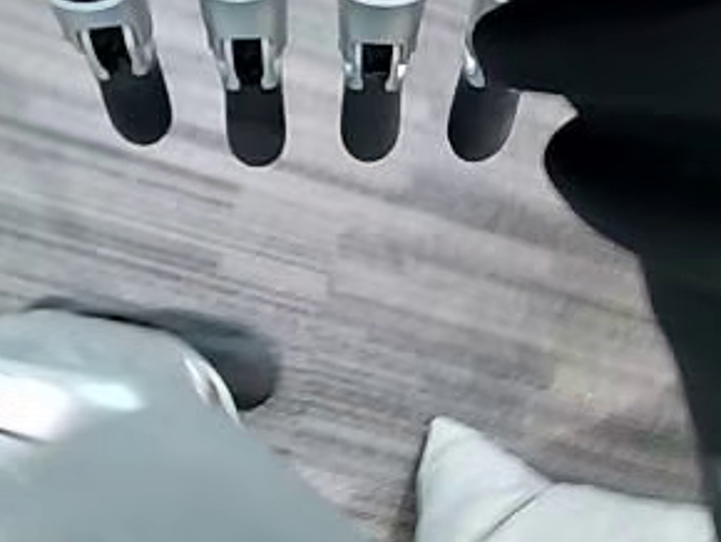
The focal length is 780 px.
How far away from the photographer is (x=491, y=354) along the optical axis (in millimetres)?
568

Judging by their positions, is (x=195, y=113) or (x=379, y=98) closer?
(x=379, y=98)

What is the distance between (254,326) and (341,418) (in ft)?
0.291

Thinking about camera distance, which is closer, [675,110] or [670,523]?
[675,110]

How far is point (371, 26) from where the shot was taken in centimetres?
16.2

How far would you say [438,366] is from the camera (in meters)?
0.560

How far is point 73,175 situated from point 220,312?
0.141 m

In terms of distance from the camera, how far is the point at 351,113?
0.189 metres

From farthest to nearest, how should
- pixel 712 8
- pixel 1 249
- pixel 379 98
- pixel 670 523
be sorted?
1. pixel 1 249
2. pixel 670 523
3. pixel 379 98
4. pixel 712 8

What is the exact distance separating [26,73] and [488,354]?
1.271ft

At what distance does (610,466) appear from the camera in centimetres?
56.4

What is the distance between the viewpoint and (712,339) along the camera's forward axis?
2.56 inches

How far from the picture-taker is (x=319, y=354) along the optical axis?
1.797 feet

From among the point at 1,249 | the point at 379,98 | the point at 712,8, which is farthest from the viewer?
the point at 1,249

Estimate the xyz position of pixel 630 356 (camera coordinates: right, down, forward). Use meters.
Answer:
(0.202, 0.064, 0.585)

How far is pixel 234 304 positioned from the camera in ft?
1.792

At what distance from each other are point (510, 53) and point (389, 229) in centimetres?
50.5

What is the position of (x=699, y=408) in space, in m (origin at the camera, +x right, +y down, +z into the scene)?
(0.031, 0.013, 0.071)

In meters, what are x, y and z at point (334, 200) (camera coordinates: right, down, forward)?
(-0.019, -0.052, 0.574)

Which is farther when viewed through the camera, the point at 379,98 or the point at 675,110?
the point at 379,98

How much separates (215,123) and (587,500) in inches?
14.20

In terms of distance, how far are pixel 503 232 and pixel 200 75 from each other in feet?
0.836

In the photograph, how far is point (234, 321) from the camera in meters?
0.544
